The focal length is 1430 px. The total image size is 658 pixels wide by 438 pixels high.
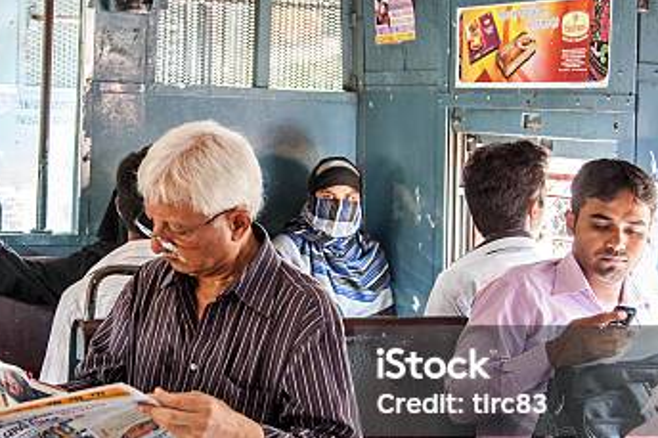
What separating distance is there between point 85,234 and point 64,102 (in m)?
4.14

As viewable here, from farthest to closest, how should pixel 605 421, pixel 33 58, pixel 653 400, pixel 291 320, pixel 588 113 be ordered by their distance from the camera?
pixel 33 58 → pixel 588 113 → pixel 605 421 → pixel 291 320 → pixel 653 400

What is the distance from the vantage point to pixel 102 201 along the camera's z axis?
5408 millimetres

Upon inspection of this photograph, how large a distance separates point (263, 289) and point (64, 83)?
21.6 ft

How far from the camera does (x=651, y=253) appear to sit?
4.07 meters

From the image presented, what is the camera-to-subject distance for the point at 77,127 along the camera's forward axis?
5.48 m

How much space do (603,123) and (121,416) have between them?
2.55m

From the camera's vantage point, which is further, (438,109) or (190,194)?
(438,109)

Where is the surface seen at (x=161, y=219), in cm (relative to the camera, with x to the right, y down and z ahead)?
(-32, 0, 271)

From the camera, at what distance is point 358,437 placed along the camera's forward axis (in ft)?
8.48

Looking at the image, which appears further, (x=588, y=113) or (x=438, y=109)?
(x=438, y=109)

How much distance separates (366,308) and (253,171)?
114 inches

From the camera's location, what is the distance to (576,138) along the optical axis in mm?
4640

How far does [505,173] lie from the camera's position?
3868 mm

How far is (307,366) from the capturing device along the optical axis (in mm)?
2569

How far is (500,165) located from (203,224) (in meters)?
1.39

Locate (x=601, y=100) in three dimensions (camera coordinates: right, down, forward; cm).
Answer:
(84, -37, 449)

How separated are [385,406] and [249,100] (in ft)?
8.55

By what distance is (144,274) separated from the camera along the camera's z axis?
2.89 meters

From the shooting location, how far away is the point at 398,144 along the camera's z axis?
574 centimetres

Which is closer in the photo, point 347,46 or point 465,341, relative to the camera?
point 465,341

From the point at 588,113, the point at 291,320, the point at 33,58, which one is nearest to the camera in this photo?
the point at 291,320

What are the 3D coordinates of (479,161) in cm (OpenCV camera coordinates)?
(41, -16, 392)
